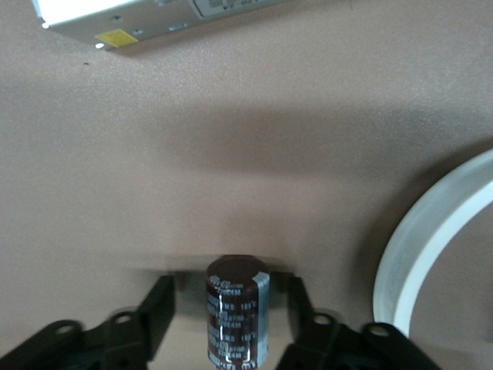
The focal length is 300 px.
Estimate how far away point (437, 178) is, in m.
0.139
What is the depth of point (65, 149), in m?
0.139
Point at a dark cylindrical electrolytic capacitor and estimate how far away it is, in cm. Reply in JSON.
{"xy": [235, 311], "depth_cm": 12.9}
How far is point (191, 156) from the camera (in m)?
0.139
